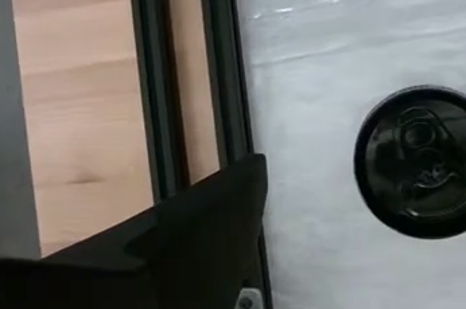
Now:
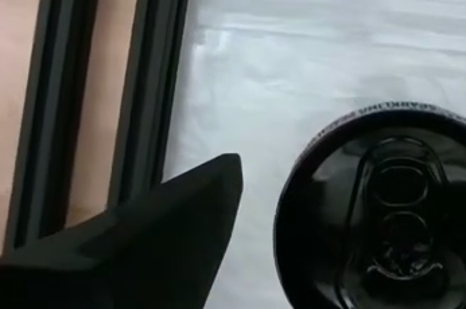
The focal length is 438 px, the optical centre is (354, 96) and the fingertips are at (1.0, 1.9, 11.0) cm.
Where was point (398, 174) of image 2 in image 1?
[415, 128]
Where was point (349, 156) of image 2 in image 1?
[385, 130]
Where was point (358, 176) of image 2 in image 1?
[394, 137]
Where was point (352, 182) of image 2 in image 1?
[391, 141]
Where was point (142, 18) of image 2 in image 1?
[215, 80]
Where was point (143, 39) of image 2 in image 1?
[219, 94]
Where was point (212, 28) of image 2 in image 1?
[265, 70]
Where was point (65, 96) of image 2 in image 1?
[175, 149]
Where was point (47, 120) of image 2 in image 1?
[168, 169]
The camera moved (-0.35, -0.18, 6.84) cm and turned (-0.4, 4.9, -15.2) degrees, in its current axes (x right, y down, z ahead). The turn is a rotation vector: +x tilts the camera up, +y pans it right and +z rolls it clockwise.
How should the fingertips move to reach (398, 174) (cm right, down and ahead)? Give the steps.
Same point in image 1: (415, 128)
Lens distortion: small
Corrected for the turn = (415, 128) rotated by (0.4, -4.9, 15.2) degrees = (368, 135)
Parallax in y = 135 − 174 = -39 px
Pixels from centre = 135 − 96 = 39 px
Depth = (focal length × move down − pixels from centre × move ahead) / parallax = (438 × (-0.18) − 39 × 6.84) / (-39) = (-78.84 − 266.76) / (-39) = -345.6 / (-39) = 8.9 cm
Right of the camera = (x − centre x) × depth / focal length = (398 − 354) × 8.9 / 438 = 0.9 cm
Down from the camera = (y − centre y) × depth / focal length = (174 − 96) × 8.9 / 438 = 1.6 cm
Offset = (right, down, depth) − fingertips = (0.9, 1.6, 8.9) − (1.0, 1.9, 11.0) = (-0.1, -0.3, -2.1) cm
Would the fingertips close on that exact spot? yes
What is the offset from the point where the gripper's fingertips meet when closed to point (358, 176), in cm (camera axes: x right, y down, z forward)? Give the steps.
Same point in image 1: (394, 137)
Lens distortion: small
Corrected for the turn = (394, 137) rotated by (0.4, -4.9, 15.2) degrees = (345, 138)
Parallax in y = 138 − 176 = -38 px
Pixels from centre = 138 − 96 = 42 px
Depth = (focal length × move down − pixels from centre × move ahead) / parallax = (438 × (-0.18) − 42 × 6.84) / (-38) = (-78.84 − 287.28) / (-38) = -366.12 / (-38) = 9.6 cm
Right of the camera = (x − centre x) × depth / focal length = (358 − 354) × 9.6 / 438 = 0.1 cm
Down from the camera = (y − centre y) × depth / focal length = (176 − 96) × 9.6 / 438 = 1.8 cm
Offset = (right, down, depth) − fingertips = (0.1, 1.8, 9.6) − (1.0, 1.9, 11.0) = (-0.9, -0.1, -1.4) cm
Would the fingertips close on that exact spot? yes
